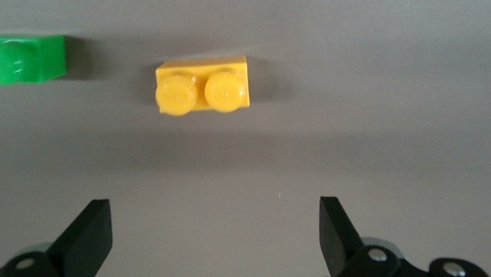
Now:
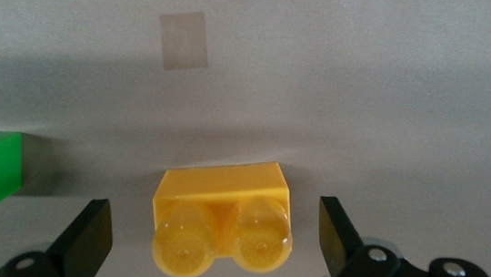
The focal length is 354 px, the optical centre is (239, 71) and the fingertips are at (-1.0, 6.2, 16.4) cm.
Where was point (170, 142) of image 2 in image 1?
[168, 40]
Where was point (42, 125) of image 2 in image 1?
[77, 29]
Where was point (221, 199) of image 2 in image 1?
[201, 73]
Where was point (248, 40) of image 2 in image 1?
out of view
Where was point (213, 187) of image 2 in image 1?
[196, 65]
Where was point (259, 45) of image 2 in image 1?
out of view
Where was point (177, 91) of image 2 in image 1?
[172, 3]
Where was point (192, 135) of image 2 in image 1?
[183, 35]
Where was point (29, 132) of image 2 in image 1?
[69, 35]
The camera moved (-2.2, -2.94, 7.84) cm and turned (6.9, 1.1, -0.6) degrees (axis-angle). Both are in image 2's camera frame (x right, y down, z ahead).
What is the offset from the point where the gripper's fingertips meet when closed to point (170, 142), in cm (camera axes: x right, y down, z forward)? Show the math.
In image 1: (168, 40)
Lens distortion: small
Without the rotation = (168, 40) rotated by (-6.9, -1.1, 0.6) degrees = (161, 82)
Shift in y = 82 − 142 = -60 px
Pixels from centre = 82 − 71 = 11 px
Depth = (focal length × move down − pixels from centre × move ahead) ÷ shift = (354 × (-2.94) − 11 × 7.84) ÷ (-60) = (-1040.76 − 86.24) ÷ (-60) = -1127 ÷ (-60) = 18.8 cm
Right of the camera = (x − centre x) × depth ÷ focal length = (170 − 239) × 18.8 ÷ 354 = -3.7 cm
Down from the camera = (y − centre y) × depth ÷ focal length = (142 − 71) × 18.8 ÷ 354 = 3.8 cm
From the fingertips = (right, down, depth) − fingertips = (-3.7, 3.8, 18.8) − (-1.0, 6.2, 16.4) = (-2.7, -2.4, 2.4) cm
Between the fingers? no
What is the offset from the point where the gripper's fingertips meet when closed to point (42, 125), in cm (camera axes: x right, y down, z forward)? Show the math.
In image 1: (77, 29)
Lens distortion: small
Without the rotation = (77, 29) rotated by (-6.9, -1.1, 0.6) degrees = (70, 70)
Shift in y = 70 − 125 = -55 px
Pixels from centre = 70 − 71 = -1 px
Depth = (focal length × move down − pixels from centre × move ahead) ÷ shift = (354 × (-2.94) − (-1) × 7.84) ÷ (-55) = (-1040.76 − (-7.84)) ÷ (-55) = -1032.92 ÷ (-55) = 18.8 cm
Right of the camera = (x − centre x) × depth ÷ focal length = (42 − 239) × 18.8 ÷ 354 = -10.5 cm
Down from the camera = (y − centre y) × depth ÷ focal length = (125 − 71) × 18.8 ÷ 354 = 2.9 cm
From the fingertips = (right, down, depth) − fingertips = (-10.5, 2.9, 18.8) − (-1.0, 6.2, 16.4) = (-9.5, -3.3, 2.4) cm
Between the fingers? no
